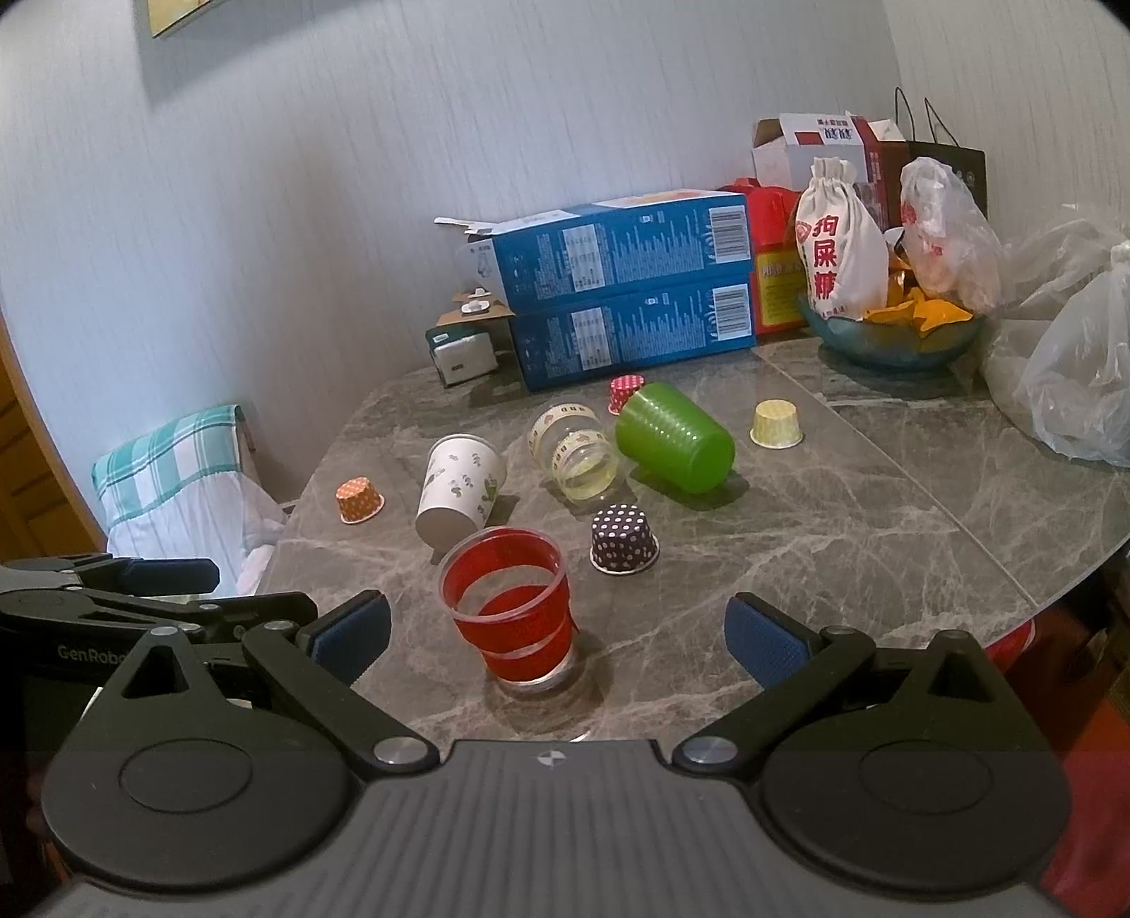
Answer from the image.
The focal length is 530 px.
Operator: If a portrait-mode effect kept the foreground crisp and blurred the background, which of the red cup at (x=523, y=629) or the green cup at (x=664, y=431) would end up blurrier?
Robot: the green cup
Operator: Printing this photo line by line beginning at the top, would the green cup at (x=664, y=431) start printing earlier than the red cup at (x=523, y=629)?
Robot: yes
